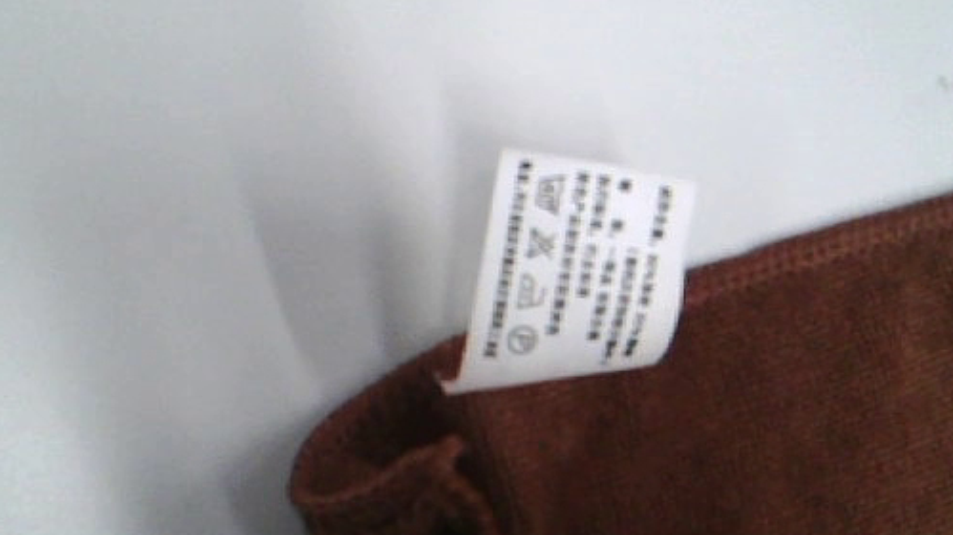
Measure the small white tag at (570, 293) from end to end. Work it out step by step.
Actual size ≈ 2.8 cm
Edges: (556, 379), (592, 164)
Size in pixels = √((592 - 556)² + (379 - 164)²) = 218 px
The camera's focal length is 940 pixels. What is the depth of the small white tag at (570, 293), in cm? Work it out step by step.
Distance from the camera = focal length · actual size / size in pixels = 940 · 2.8 / 218 = 12.1 cm
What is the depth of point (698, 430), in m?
0.132
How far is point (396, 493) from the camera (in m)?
0.113
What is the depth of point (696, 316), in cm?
13.4
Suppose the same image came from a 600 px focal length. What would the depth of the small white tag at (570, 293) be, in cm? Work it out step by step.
Distance from the camera = focal length · actual size / size in pixels = 600 · 2.8 / 218 = 7.7 cm
